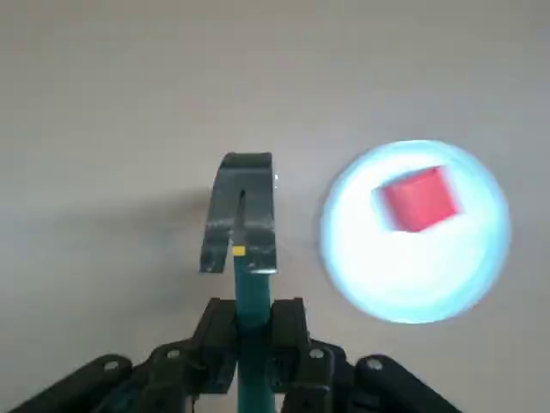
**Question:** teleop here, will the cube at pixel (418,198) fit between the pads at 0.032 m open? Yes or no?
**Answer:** No

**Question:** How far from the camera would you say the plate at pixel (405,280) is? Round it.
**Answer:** 0.34 m

